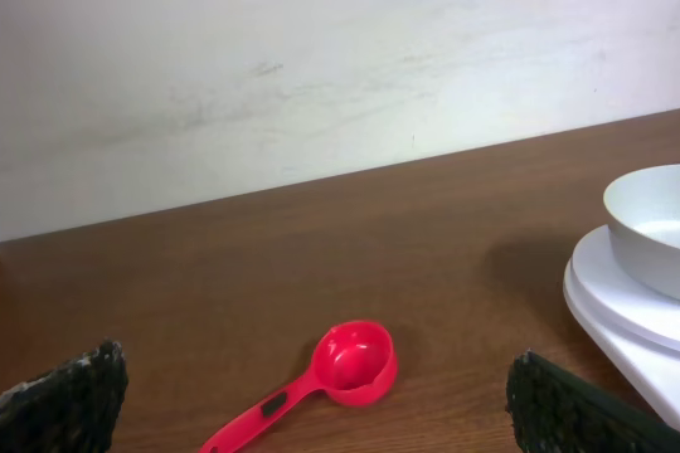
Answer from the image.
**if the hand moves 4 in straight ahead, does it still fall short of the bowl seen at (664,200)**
yes

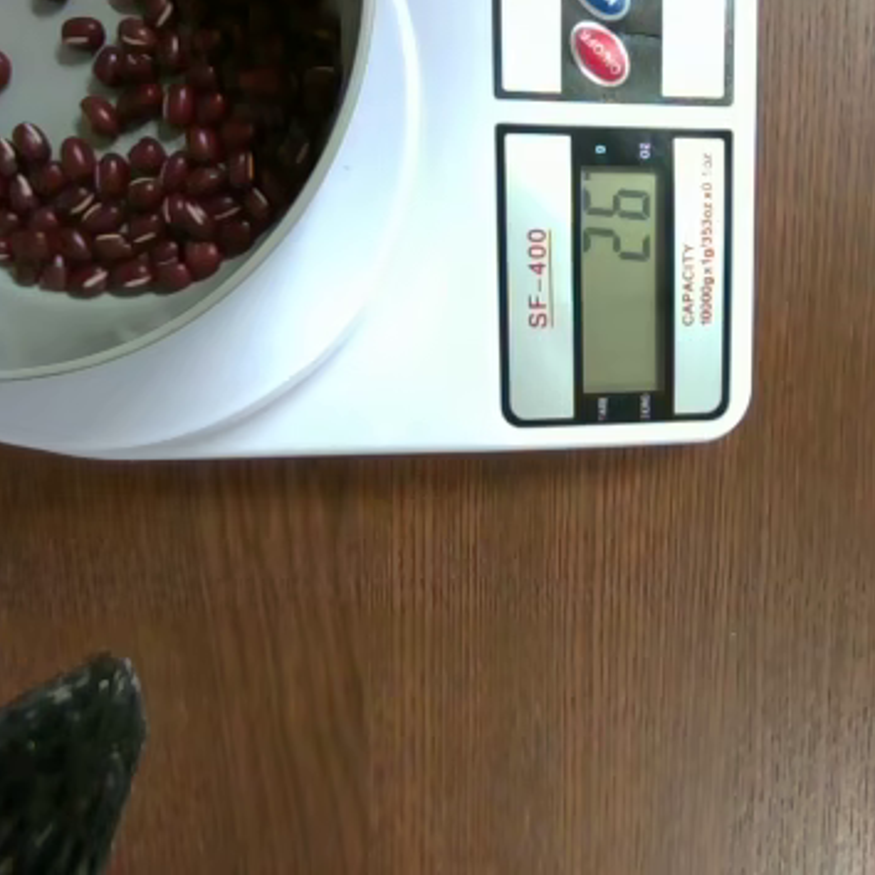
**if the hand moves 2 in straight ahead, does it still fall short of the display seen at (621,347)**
yes

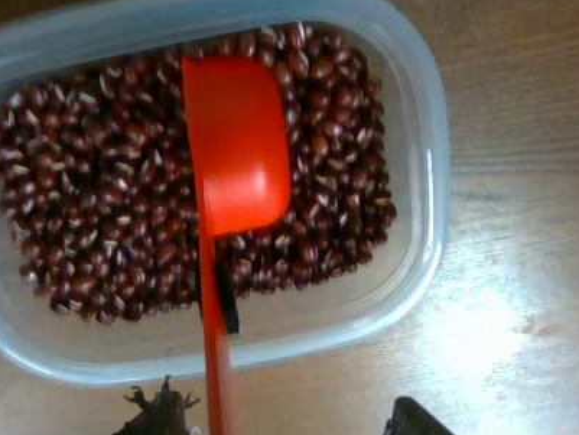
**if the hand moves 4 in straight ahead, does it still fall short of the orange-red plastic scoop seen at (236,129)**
no

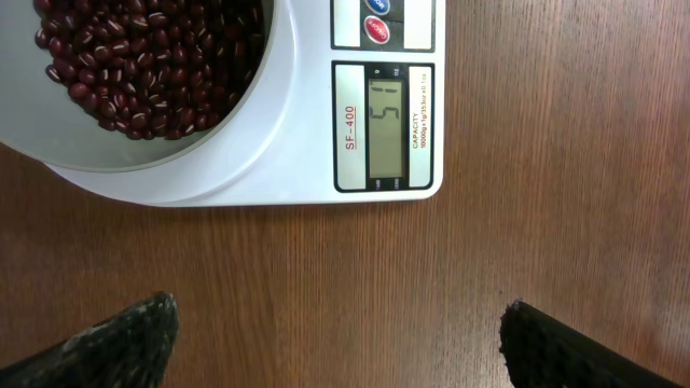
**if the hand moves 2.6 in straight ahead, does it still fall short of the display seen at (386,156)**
yes

